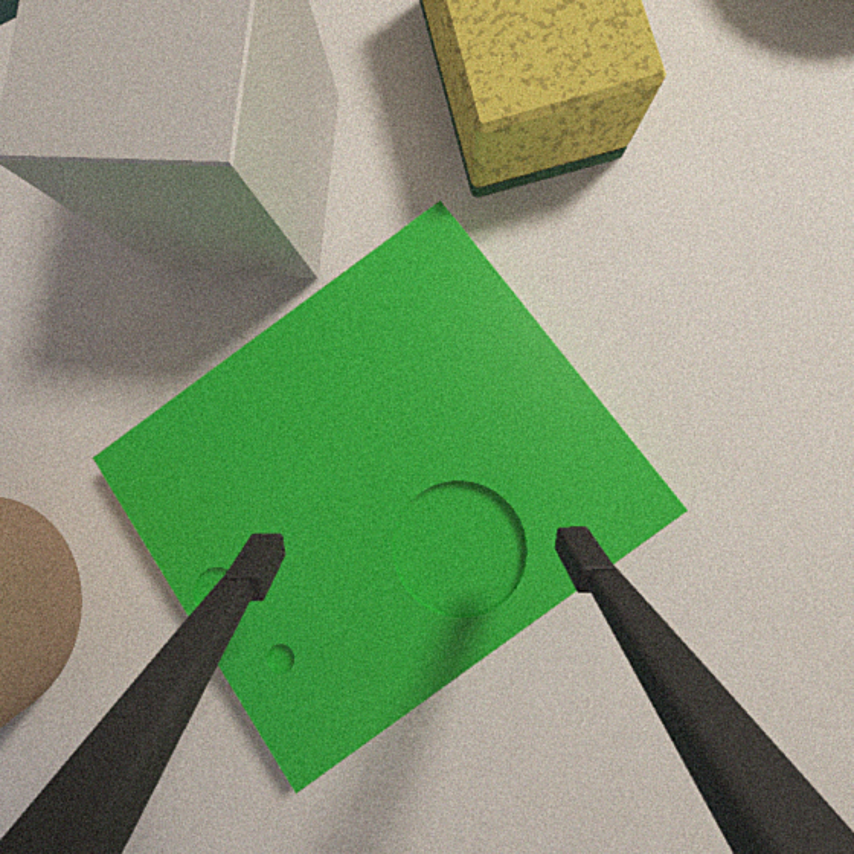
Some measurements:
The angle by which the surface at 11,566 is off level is 82°.
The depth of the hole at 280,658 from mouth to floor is 0.004m.
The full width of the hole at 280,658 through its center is 0.011m.
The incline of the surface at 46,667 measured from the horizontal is 80°.
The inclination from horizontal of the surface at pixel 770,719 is 0°.
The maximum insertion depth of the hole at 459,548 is 0.004m.
